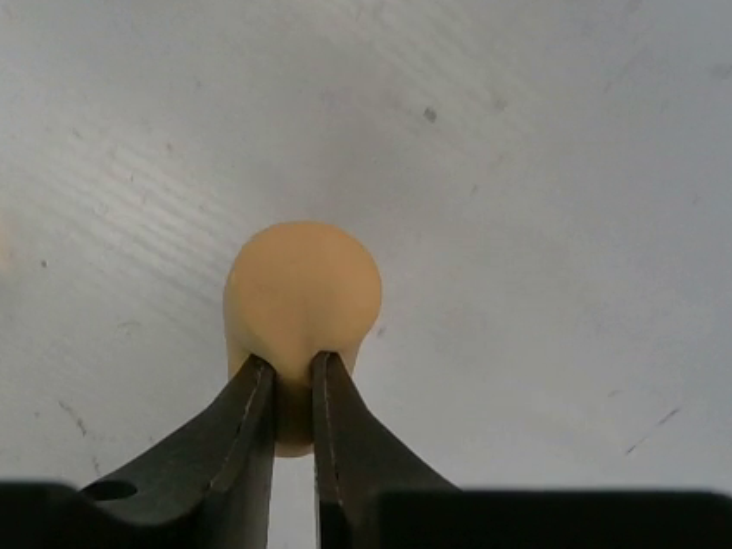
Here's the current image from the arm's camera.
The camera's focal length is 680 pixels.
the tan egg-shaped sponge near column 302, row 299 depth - 12.9 centimeters
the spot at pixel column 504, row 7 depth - 20.6 centimeters
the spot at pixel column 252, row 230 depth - 22.0 centimeters
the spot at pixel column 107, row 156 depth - 20.9 centimeters
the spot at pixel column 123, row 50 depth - 20.1 centimeters
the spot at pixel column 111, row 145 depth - 20.8 centimeters
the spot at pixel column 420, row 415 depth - 24.5 centimeters
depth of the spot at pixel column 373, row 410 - 24.3 centimeters
